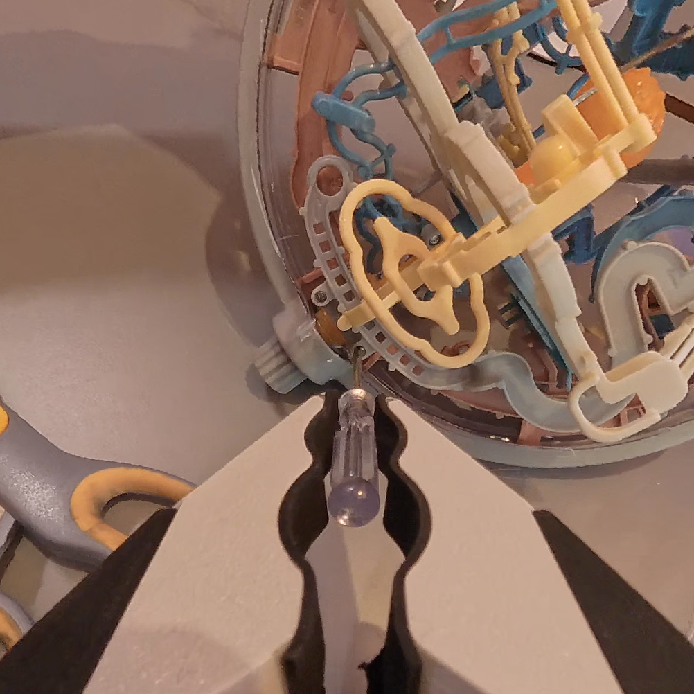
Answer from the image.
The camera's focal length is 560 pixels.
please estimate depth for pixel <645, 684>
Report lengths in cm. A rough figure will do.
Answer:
6 centimetres
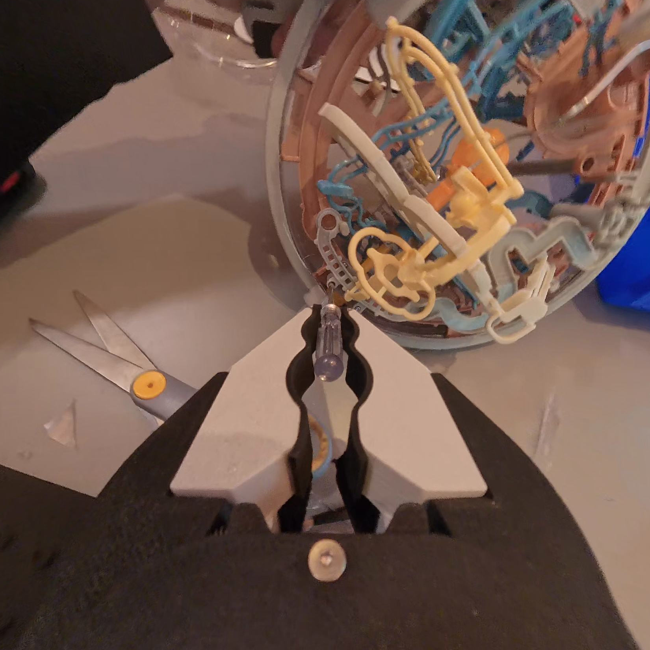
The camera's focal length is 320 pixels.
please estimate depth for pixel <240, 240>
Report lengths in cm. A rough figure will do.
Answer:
25 centimetres
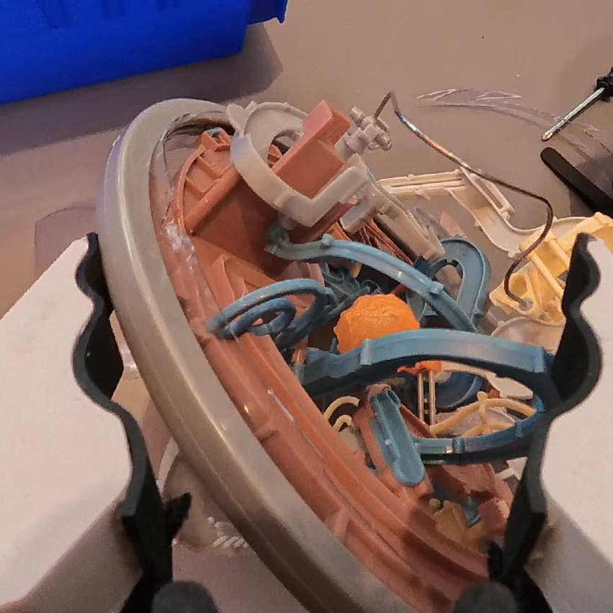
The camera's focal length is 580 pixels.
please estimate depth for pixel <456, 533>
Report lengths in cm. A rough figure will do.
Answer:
12 centimetres
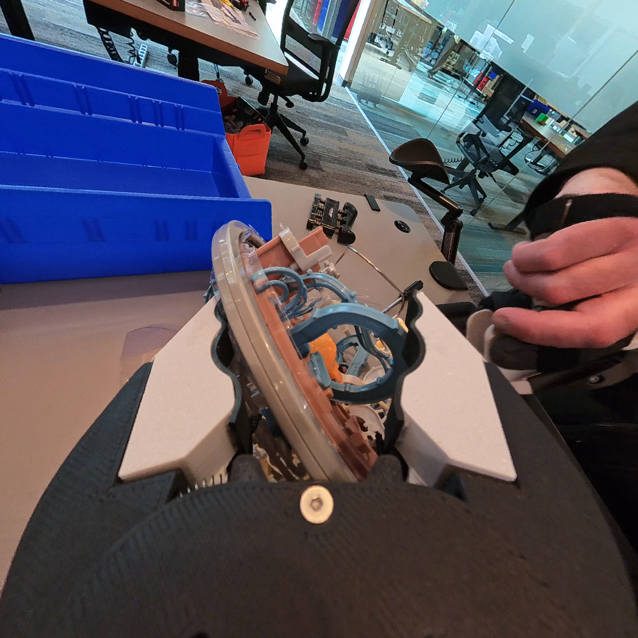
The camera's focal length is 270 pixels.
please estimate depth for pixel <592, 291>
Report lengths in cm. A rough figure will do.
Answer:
16 centimetres
